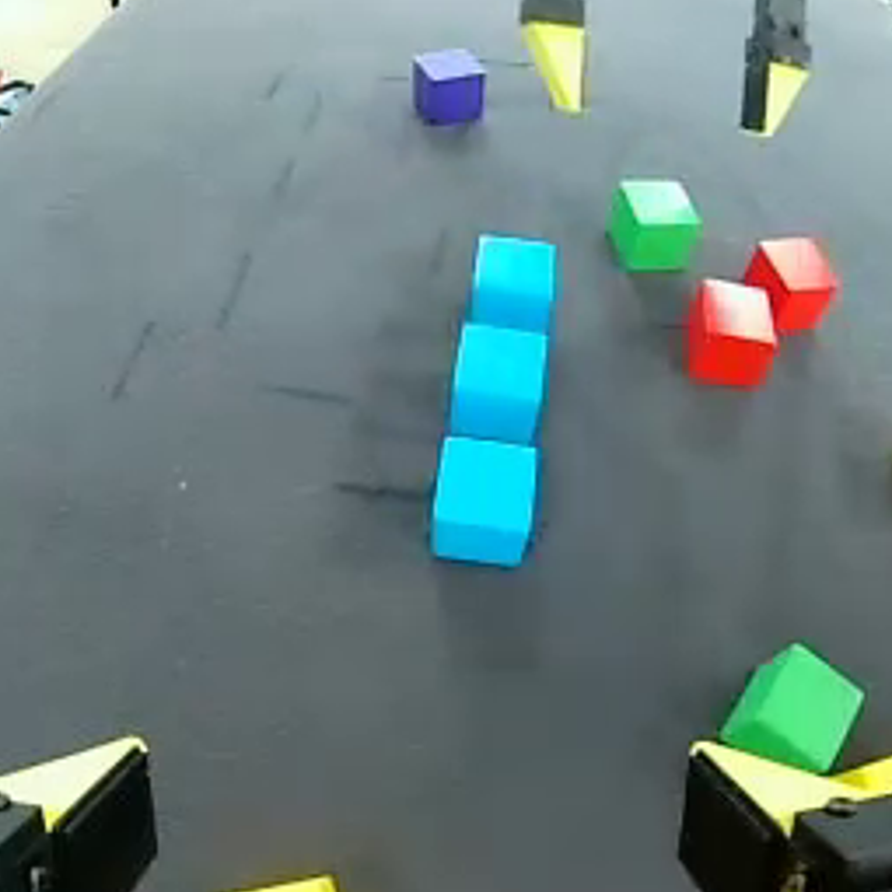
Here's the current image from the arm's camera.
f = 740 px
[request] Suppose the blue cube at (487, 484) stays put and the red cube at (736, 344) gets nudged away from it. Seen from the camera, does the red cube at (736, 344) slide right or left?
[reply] Right.
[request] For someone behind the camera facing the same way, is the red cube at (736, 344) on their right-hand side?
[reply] Yes.
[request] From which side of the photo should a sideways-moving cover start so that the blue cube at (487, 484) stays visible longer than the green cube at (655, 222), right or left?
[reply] Right.
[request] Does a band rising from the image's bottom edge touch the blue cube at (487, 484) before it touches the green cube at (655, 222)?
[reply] Yes.
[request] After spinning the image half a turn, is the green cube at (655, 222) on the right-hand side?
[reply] No.
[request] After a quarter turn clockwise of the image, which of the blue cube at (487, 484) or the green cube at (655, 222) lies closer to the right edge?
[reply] The green cube.
